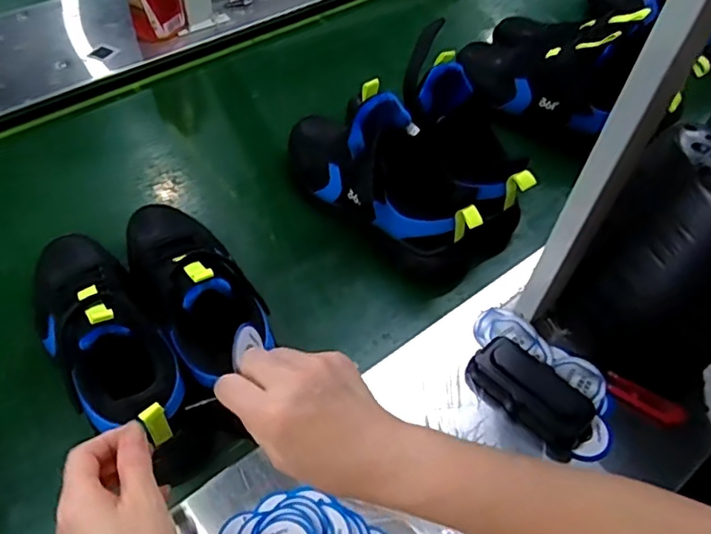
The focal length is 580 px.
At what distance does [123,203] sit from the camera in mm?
688

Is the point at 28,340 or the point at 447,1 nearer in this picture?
the point at 28,340

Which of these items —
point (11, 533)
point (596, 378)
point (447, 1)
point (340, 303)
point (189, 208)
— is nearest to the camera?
point (11, 533)

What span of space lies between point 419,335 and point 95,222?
402 mm

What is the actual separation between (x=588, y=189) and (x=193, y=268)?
324 mm

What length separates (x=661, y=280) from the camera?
1.613 ft

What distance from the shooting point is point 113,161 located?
2.385ft

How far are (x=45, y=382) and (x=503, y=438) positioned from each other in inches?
16.83

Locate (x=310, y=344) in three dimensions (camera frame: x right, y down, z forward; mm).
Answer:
(-45, 77, 571)

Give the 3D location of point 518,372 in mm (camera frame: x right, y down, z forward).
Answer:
(144, 93, 517)

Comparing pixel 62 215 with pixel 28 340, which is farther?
pixel 62 215

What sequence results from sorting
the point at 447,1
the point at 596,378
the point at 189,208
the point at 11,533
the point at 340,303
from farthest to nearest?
the point at 447,1
the point at 189,208
the point at 340,303
the point at 596,378
the point at 11,533

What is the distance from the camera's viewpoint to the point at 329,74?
2.782 ft

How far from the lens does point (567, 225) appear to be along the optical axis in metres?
0.478

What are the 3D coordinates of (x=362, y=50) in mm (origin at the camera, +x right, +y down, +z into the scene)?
(11, -331, 880)

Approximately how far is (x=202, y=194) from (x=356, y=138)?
0.752 ft

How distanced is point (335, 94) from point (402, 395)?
464 millimetres

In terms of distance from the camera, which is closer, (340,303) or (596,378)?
(596,378)

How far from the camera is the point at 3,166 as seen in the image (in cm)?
70.7

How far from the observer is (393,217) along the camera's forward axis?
0.609 meters

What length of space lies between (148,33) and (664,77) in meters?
0.716

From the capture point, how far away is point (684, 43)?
340mm

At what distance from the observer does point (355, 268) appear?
2.129 ft
